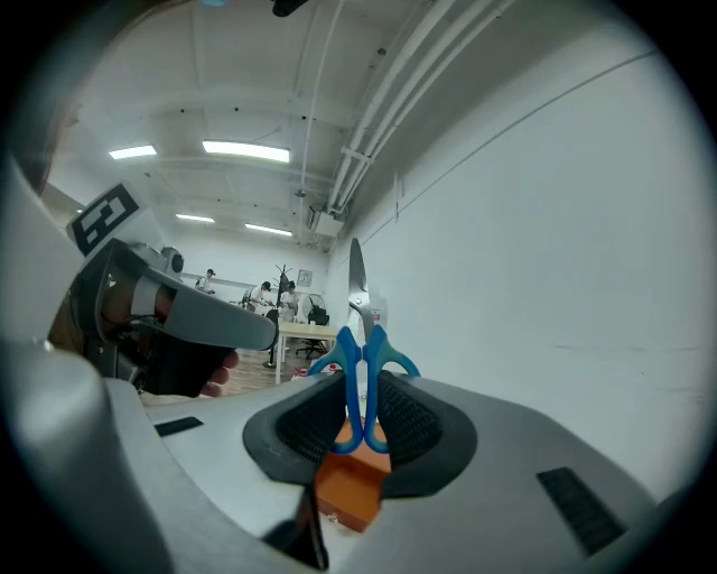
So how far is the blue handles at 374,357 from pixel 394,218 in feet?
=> around 6ft
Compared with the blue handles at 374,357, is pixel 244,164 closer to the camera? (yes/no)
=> no
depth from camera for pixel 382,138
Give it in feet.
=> around 4ft
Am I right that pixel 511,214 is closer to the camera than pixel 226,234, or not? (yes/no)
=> yes
